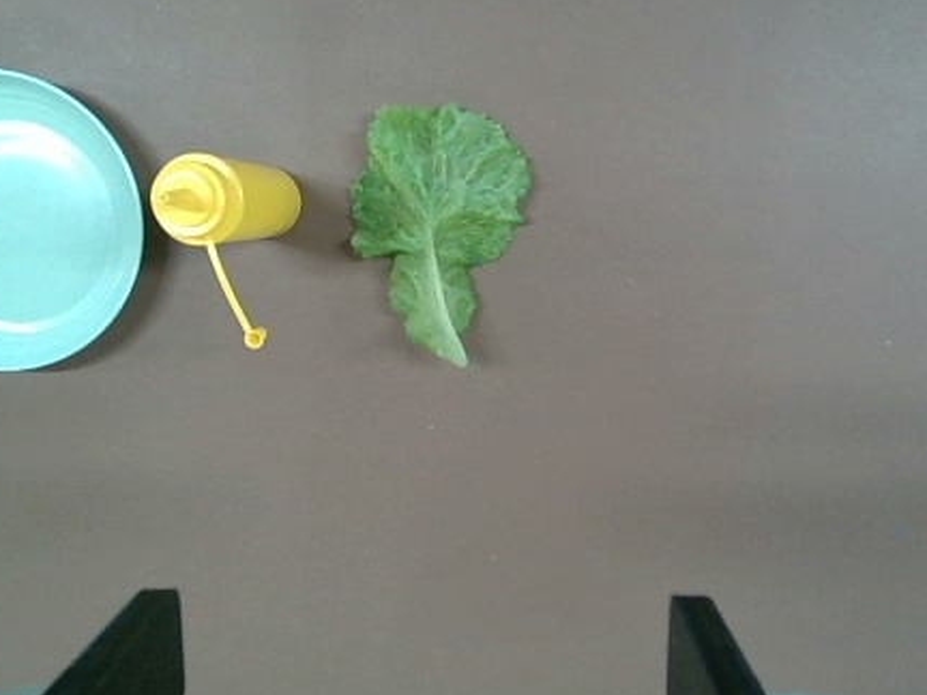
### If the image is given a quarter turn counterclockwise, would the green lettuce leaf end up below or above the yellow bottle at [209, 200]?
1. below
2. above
2

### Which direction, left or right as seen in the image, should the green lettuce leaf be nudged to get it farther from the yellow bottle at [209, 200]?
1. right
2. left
1

